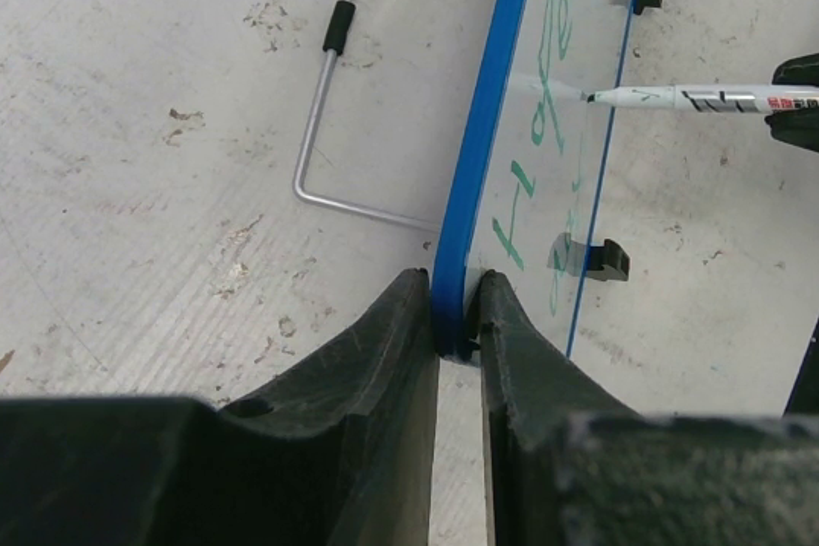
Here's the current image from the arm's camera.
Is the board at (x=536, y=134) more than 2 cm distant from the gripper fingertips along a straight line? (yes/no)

yes

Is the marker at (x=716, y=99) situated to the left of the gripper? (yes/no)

no

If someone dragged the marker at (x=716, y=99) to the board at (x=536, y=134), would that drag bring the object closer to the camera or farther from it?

closer

